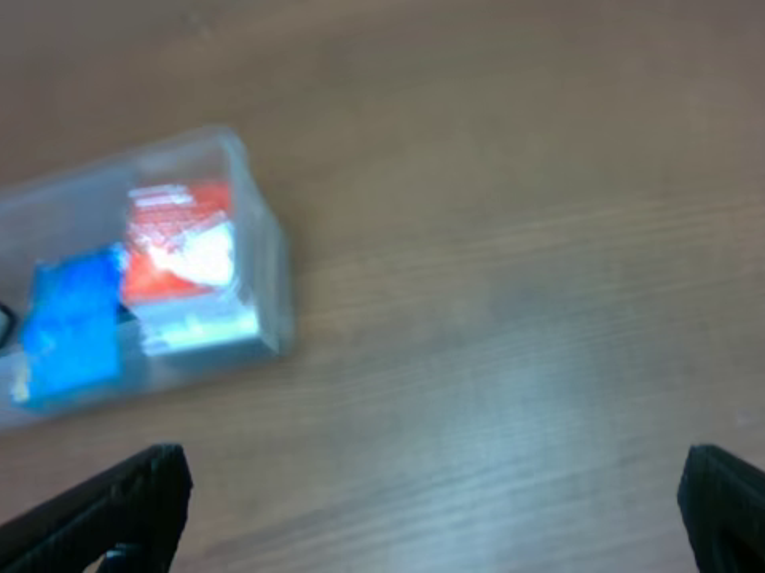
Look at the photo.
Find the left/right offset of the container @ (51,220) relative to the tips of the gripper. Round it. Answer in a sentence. Measured left/right from the fingertips, the container @ (51,220) sits 11 in left.
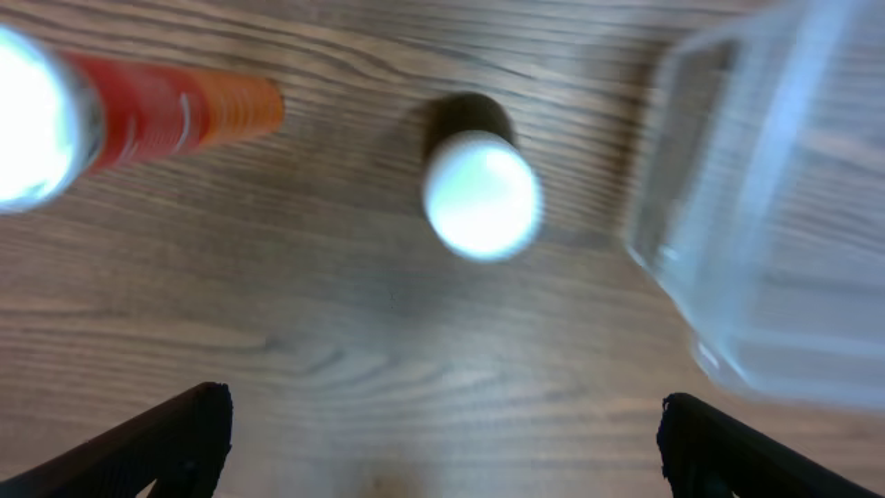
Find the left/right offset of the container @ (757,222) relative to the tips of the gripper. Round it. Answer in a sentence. Measured left/right from the fingertips, the container @ (757,222) sits 6 in right.
